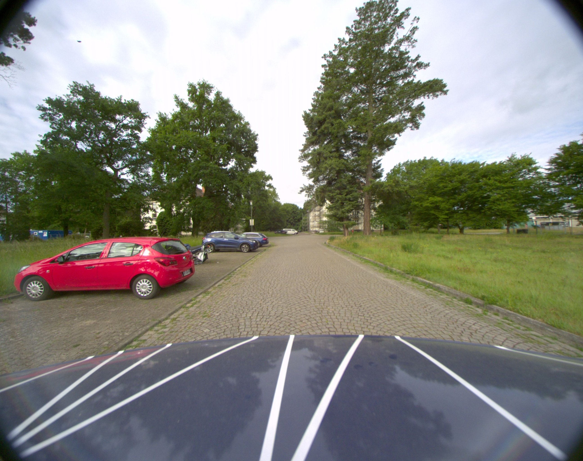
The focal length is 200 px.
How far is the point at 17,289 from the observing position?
4.74m

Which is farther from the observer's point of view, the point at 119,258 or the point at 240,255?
the point at 240,255

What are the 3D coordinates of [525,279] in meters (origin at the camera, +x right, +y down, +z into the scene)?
(6.44, 1.29, 5.66)

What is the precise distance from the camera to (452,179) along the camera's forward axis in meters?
29.3

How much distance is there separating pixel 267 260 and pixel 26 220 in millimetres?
46014

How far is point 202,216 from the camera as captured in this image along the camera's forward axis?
3184 cm

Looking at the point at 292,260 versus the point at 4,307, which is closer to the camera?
the point at 4,307

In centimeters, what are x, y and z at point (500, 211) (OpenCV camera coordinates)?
(2858, -289, 2811)

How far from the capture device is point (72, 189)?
2342 centimetres

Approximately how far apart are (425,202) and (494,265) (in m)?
26.9

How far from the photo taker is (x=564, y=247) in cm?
1190

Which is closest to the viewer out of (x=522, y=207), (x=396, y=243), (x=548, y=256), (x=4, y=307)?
(x=4, y=307)

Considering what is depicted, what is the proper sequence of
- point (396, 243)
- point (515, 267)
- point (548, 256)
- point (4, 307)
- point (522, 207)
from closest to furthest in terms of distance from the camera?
point (4, 307) → point (515, 267) → point (548, 256) → point (396, 243) → point (522, 207)

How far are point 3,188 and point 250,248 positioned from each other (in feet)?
140

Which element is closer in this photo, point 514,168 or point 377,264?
point 377,264

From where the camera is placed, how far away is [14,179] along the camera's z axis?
31.8m

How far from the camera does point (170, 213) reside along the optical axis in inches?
1462

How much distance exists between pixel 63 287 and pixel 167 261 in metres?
2.27

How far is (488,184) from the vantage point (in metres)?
25.5

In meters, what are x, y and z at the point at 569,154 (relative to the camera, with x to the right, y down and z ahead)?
(25.87, -7.31, 19.11)

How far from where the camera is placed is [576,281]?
5523 millimetres

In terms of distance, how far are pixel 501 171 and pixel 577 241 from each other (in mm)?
14186

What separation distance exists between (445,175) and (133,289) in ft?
128
